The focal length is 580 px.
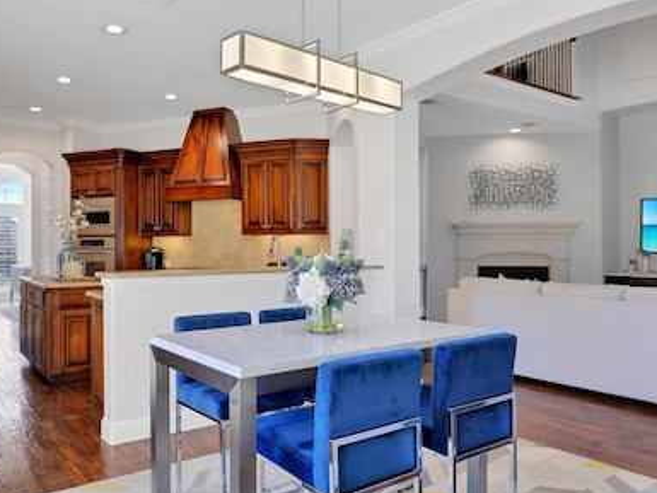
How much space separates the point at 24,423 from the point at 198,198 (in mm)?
3246

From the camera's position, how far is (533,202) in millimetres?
9014

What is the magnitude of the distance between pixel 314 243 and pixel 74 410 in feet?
11.5

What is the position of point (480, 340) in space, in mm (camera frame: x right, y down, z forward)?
(573, 358, 2293)

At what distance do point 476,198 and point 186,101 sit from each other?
4690mm

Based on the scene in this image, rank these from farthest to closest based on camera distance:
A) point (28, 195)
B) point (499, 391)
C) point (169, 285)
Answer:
1. point (28, 195)
2. point (169, 285)
3. point (499, 391)

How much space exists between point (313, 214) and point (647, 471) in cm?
417

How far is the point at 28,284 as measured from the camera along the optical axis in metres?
5.68

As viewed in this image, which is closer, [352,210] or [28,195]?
[352,210]

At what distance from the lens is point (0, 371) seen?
5.77 metres

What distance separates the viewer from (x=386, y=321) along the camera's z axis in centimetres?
301

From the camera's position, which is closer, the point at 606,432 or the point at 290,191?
the point at 606,432

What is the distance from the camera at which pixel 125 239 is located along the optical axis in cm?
748

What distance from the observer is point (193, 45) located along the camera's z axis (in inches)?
197

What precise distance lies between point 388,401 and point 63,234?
18.0ft

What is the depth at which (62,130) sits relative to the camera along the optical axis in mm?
7978

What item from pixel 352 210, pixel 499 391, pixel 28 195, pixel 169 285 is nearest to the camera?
pixel 499 391

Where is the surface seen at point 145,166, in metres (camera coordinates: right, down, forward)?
(-2.47, -1.08, 7.62)

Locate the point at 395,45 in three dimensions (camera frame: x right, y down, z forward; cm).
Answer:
(55, -172, 499)

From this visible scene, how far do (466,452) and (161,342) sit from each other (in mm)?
1267

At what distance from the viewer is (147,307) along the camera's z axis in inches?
152

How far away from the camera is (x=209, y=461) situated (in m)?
3.49

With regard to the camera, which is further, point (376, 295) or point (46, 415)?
point (376, 295)
